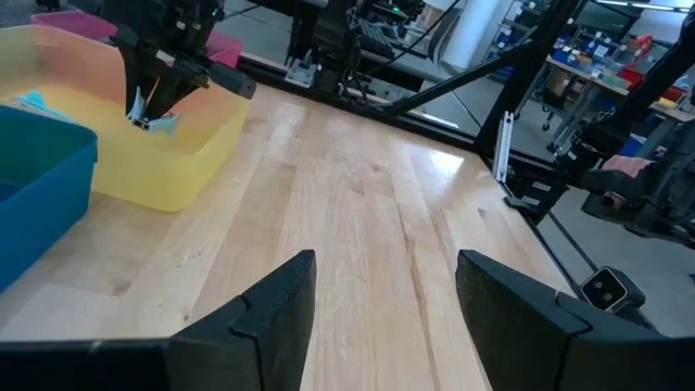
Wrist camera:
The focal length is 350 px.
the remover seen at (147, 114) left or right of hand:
left
